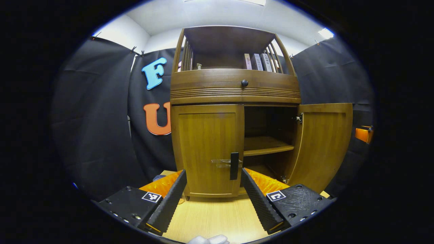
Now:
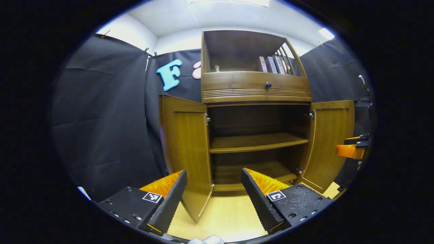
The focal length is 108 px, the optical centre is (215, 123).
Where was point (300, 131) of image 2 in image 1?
[287, 136]
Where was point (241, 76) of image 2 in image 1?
[215, 74]
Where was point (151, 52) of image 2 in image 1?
[138, 50]
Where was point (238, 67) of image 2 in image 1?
[223, 66]
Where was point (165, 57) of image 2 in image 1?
[151, 55]
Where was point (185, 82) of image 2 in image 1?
[168, 81]
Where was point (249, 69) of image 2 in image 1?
[233, 67]
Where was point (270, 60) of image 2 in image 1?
[256, 57]
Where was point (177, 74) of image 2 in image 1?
[161, 72]
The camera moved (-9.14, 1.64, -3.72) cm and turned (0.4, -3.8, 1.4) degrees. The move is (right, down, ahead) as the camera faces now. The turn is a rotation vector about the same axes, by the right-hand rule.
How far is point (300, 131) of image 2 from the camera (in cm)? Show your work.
Match in image 1: (287, 136)
Lens distortion: too large to triangulate
Depth ≈ 47.9 cm
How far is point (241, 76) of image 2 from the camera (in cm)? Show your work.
Match in image 1: (215, 74)
Lens distortion: too large to triangulate
Depth ≈ 39.9 cm
